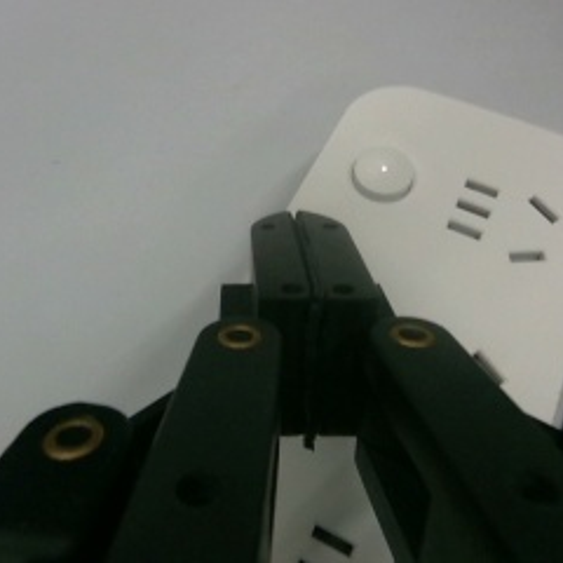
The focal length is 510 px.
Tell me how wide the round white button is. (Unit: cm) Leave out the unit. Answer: 1.5
